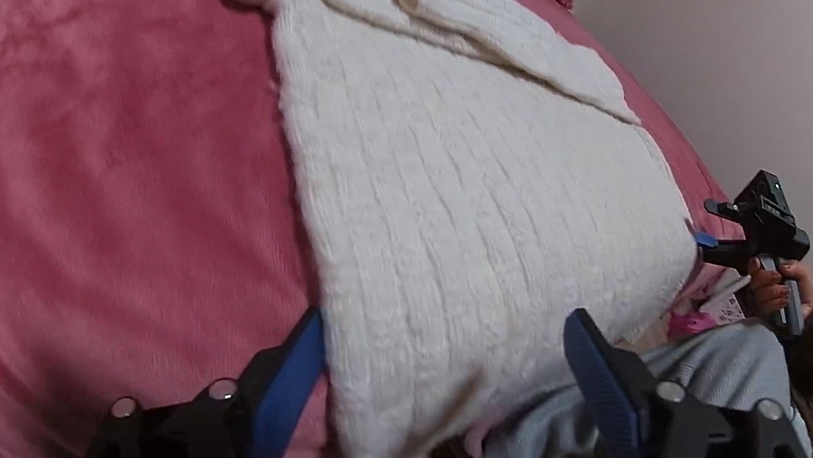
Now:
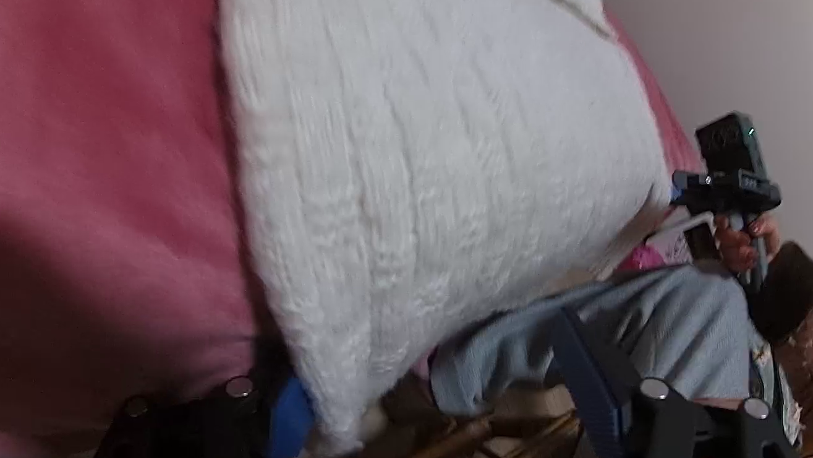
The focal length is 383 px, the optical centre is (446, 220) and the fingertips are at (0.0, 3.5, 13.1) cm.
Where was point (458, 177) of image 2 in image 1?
[480, 295]
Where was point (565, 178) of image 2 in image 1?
[579, 279]
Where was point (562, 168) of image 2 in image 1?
[577, 272]
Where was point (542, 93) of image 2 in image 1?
[557, 210]
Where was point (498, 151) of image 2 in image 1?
[515, 270]
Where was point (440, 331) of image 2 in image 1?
[473, 410]
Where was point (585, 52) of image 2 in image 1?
[602, 151]
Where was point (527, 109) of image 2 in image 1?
[540, 229]
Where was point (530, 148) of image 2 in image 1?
[544, 261]
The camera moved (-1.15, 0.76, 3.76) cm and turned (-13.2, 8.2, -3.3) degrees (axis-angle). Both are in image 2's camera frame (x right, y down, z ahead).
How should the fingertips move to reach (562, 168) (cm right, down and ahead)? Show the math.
Match in image 1: (577, 272)
Lens distortion: small
Without the rotation = (577, 272) rotated by (13.2, -8.2, 3.3) degrees = (517, 189)
Parallax in x = 517 - 562 = -45 px
Pixels from centre = 517 - 446 = 71 px
Depth = (focal length * move right - pixels from centre * move ahead) / parallax = (383 * (-1.15) - 71 * 3.76) / (-45) = (-440.45 - 266.96) / (-45) = -707.41 / (-45) = 15.7 cm
Right of the camera ≈ 5.0 cm
Down from the camera ≈ -2.2 cm
Offset = (right, down, depth) - fingertips = (5.0, -2.2, 15.7) - (0.0, 3.5, 13.1) = (5.0, -5.7, 2.6) cm
Would the fingertips close on that exact spot? no
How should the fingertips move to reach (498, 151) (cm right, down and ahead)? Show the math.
Match in image 1: (515, 270)
Lens distortion: small
Without the rotation = (515, 270) rotated by (13.2, -8.2, 3.3) degrees = (459, 183)
Parallax in x = 459 - 498 = -39 px
Pixels from centre = 459 - 446 = 13 px
Depth = (focal length * move right - pixels from centre * move ahead) / parallax = (383 * (-1.15) - 13 * 3.76) / (-39) = (-440.45 - 48.88) / (-39) = -489.33 / (-39) = 12.5 cm
Right of the camera = (x - centre x) * depth / focal length = (498 - 446) * 12.5 / 383 = 1.7 cm
Down from the camera = (y - centre y) * depth / focal length = (151 - 220) * 12.5 / 383 = -2.3 cm
Offset = (right, down, depth) - fingertips = (1.7, -2.3, 12.5) - (0.0, 3.5, 13.1) = (1.7, -5.8, -0.6) cm
Would the fingertips close on that exact spot? no
